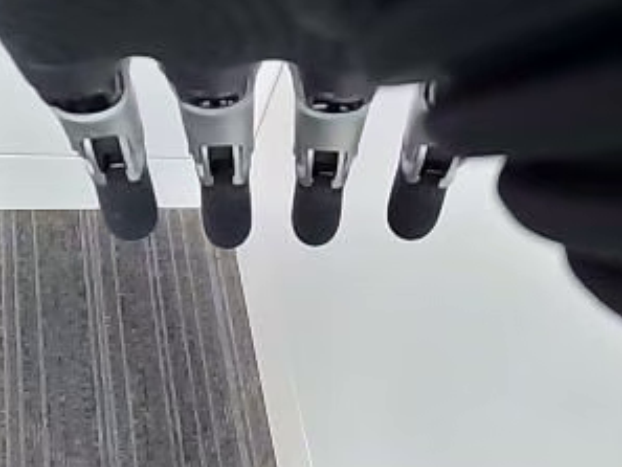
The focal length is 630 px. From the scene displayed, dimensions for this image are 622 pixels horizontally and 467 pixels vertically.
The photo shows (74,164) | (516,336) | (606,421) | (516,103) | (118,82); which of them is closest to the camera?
(516,103)

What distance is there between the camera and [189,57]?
0.087 meters

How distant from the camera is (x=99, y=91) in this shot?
0.338ft

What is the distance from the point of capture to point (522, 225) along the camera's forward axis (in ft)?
0.257

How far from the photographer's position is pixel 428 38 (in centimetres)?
7.3

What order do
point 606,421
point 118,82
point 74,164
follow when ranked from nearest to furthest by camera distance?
point 118,82 → point 606,421 → point 74,164

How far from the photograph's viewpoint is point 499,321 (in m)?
0.314

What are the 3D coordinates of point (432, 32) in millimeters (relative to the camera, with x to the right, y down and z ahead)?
(14, -23, 72)

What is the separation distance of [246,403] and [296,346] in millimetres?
92

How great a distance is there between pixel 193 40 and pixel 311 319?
476mm

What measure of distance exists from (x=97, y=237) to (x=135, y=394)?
0.551 feet

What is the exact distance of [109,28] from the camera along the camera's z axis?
0.271ft

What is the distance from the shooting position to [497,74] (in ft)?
0.236

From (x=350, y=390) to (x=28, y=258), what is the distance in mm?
354

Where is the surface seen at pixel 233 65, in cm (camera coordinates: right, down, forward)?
(-1.2, -2.5, 9.3)

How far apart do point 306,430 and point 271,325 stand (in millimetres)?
111

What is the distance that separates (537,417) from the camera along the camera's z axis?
0.959 feet

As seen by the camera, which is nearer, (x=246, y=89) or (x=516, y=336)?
(x=246, y=89)

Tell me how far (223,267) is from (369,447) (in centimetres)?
28.5

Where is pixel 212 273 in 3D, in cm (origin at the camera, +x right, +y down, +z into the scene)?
(-10.6, 4.2, 67.3)

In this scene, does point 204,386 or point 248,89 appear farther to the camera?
point 204,386

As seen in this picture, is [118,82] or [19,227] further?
[19,227]

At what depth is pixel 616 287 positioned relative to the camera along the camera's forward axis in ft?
0.241
